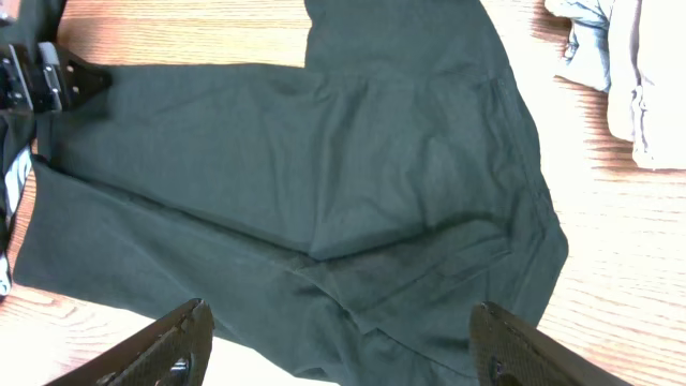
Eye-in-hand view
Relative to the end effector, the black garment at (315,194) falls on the left.
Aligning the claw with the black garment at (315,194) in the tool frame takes 1.1 inches left and 3.1 inches down.
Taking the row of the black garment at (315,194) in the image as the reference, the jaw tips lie below it.
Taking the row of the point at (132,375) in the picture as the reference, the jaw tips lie above it.
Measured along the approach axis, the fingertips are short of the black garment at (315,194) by 9.9 inches.
